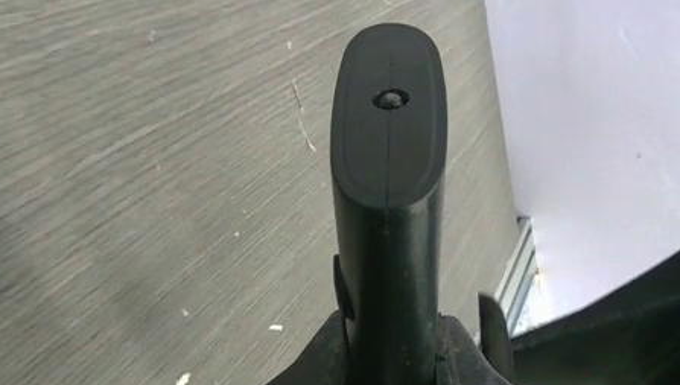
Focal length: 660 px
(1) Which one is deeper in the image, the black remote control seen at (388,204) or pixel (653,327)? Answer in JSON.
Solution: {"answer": "pixel (653,327)"}
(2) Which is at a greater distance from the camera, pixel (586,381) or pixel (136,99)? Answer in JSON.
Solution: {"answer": "pixel (136,99)"}
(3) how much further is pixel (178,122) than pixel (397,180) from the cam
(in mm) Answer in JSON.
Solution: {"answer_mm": 182}
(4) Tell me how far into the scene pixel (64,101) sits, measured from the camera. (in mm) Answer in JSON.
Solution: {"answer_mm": 218}
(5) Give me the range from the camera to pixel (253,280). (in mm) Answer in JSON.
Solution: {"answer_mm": 295}
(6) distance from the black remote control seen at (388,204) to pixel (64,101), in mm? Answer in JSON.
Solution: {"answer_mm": 170}
